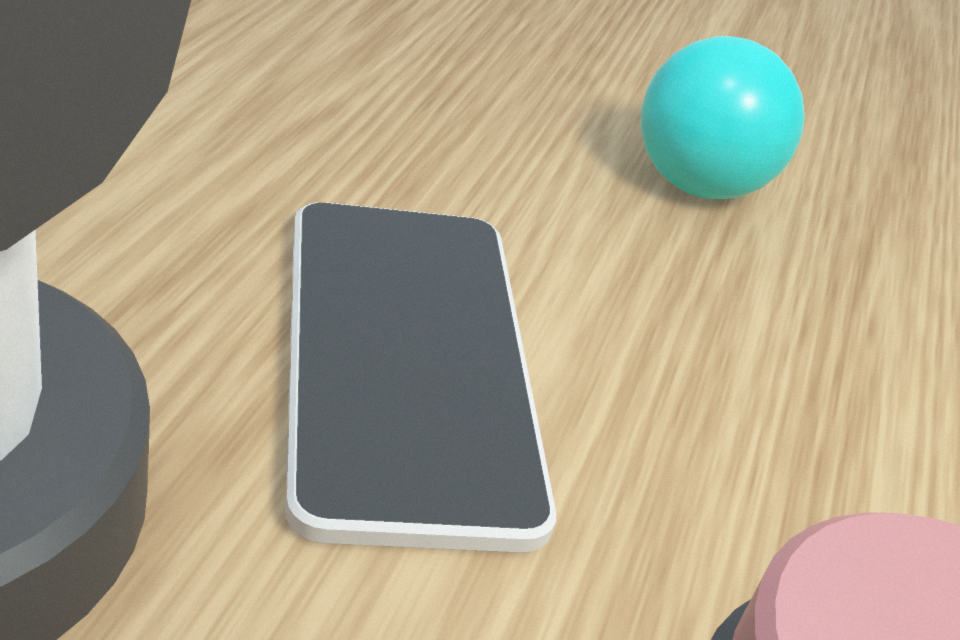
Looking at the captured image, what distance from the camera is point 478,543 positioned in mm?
301

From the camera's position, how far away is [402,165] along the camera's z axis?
443 mm

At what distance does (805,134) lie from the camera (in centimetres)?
52.7

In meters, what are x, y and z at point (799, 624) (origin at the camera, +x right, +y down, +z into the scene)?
(0.040, 0.038, 0.151)

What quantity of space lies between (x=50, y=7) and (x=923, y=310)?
1.114 ft

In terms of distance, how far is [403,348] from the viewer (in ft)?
1.14

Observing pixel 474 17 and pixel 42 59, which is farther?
pixel 474 17

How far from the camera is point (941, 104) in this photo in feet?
1.91

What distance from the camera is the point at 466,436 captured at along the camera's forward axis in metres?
0.32

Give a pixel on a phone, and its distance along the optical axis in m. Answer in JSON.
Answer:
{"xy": [409, 386], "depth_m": 0.335}

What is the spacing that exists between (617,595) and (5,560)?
145mm

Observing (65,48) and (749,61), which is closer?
(65,48)

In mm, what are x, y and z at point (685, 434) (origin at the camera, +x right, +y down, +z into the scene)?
(60, 34, 355)

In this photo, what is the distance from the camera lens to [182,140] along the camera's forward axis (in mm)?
427

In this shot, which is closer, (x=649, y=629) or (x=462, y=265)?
(x=649, y=629)

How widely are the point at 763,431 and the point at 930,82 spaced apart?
1.031 ft

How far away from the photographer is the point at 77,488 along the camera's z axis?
0.25 meters

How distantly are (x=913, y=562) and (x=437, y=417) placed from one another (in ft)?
0.58
